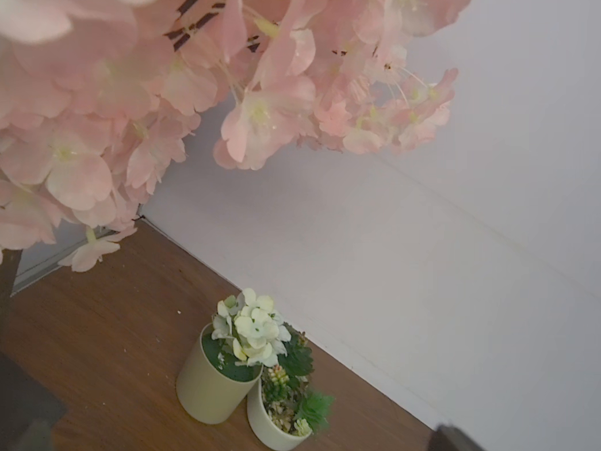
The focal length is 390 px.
### Does the camera see the spot at pixel (394, 285) from a shorter distance than the spot at pixel (122, 442)?
nope

### Does the camera see the spot at pixel (468, 408) from a shorter distance than the spot at pixel (421, 169)?
nope

### Does the camera see the spot at pixel (388, 113) from a shorter distance than the spot at pixel (290, 237)?
yep

